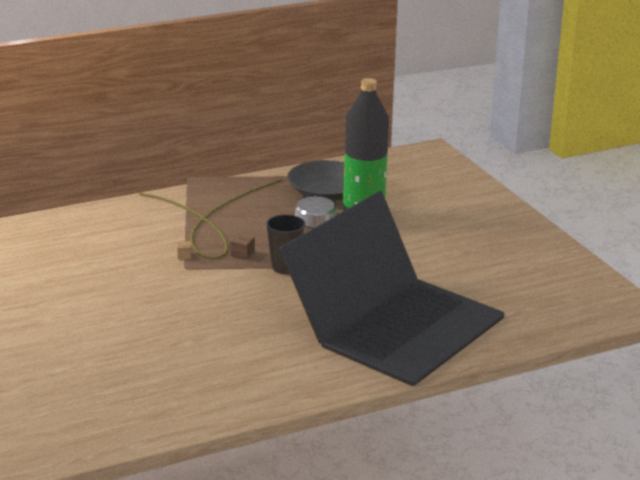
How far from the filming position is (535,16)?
4.967m

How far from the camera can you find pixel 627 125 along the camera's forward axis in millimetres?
5233

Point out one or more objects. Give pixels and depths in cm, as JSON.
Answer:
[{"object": "block", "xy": [242, 246], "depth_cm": 284.6}, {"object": "cup", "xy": [282, 235], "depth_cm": 275.9}]

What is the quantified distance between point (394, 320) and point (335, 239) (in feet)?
0.604

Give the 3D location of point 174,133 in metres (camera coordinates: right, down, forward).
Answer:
(-0.344, -0.252, 3.402)

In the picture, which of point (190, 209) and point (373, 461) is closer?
point (190, 209)

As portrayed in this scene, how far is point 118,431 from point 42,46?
3.738 ft

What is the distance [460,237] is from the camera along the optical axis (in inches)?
116.73

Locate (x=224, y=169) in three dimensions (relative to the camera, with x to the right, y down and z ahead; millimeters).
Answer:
(-233, -172, 3505)

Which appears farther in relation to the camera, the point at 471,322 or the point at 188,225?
the point at 188,225

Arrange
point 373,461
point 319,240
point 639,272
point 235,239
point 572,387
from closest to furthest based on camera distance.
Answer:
point 319,240 → point 235,239 → point 373,461 → point 572,387 → point 639,272

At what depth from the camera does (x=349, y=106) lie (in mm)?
3582

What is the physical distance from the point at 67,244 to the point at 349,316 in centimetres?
64.0

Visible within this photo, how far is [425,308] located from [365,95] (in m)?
0.475

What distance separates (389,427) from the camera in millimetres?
3690

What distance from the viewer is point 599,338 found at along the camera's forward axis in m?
2.625

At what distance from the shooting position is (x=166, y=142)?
3404 millimetres

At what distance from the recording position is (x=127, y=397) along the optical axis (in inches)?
95.69
